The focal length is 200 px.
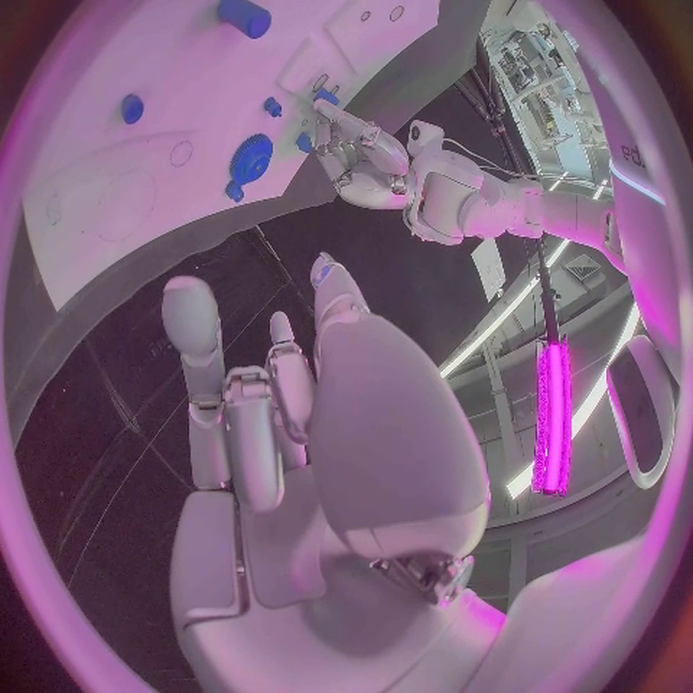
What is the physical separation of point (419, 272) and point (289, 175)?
0.881m

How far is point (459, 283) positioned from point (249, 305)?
45.71 inches

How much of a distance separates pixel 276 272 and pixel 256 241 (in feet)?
0.539

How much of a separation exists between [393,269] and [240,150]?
0.942 meters

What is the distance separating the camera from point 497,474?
1916 mm

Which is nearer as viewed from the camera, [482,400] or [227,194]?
[227,194]

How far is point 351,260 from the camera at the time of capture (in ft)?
3.242

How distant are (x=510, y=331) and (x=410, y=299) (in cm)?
277.4

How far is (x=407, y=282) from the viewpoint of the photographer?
102.1 centimetres

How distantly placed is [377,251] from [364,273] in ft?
0.384

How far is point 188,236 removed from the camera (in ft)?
0.682

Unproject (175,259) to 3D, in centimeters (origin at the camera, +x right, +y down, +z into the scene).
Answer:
(-24.4, -10.3, 21.6)

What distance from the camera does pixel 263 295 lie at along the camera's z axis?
86.7 cm

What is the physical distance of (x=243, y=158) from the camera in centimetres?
16.9

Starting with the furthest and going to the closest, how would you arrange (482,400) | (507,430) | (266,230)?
1. (482,400)
2. (507,430)
3. (266,230)

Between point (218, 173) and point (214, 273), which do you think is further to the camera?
point (214, 273)

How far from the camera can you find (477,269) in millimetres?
999

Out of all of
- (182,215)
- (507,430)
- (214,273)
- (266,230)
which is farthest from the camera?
(507,430)

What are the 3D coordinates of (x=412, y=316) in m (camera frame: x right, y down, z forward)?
(0.416, -0.134, 1.074)

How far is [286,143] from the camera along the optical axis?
0.226 metres

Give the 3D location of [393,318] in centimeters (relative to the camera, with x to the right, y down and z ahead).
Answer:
(30.1, -12.5, 107.2)

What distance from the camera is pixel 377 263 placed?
993 millimetres

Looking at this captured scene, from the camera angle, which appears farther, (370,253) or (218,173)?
(370,253)
